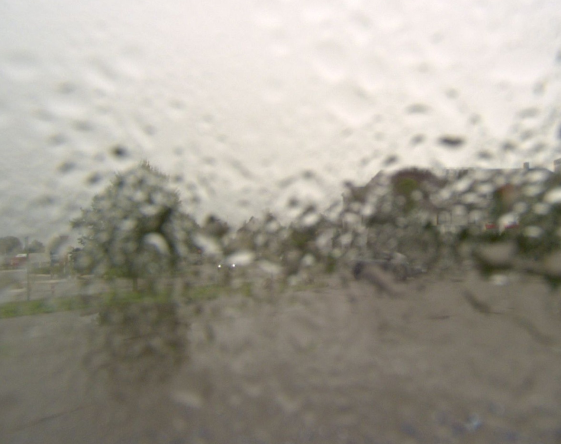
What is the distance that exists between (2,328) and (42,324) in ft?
2.48

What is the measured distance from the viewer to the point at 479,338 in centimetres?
714

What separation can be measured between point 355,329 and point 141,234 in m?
12.7

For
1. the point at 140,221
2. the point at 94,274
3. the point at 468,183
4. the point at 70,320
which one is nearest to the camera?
the point at 70,320

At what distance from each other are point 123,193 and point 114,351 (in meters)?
11.6

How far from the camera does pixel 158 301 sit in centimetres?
1427

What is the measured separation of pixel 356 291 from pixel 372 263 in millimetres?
7048

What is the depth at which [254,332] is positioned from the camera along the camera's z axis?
862cm

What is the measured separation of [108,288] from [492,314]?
2348 centimetres

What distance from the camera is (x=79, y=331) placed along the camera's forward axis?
31.3ft

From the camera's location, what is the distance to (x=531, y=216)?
31917 mm

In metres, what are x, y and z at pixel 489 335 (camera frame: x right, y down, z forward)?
(3.78, 2.04, 7.32)

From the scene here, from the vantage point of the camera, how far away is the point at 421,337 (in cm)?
745

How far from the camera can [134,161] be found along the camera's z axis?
19268mm

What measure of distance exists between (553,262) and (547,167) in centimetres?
3511

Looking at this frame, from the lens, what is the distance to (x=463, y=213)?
53.1m

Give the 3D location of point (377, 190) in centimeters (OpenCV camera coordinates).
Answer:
(1300, -399, 5613)

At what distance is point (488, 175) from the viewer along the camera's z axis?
188ft

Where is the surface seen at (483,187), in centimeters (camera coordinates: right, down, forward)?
(2638, -434, 5384)

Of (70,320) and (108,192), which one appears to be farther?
(108,192)

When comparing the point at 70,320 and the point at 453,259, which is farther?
the point at 453,259

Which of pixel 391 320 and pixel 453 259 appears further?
pixel 453 259

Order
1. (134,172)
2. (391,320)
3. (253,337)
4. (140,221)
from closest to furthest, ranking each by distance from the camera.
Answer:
(253,337) → (391,320) → (140,221) → (134,172)
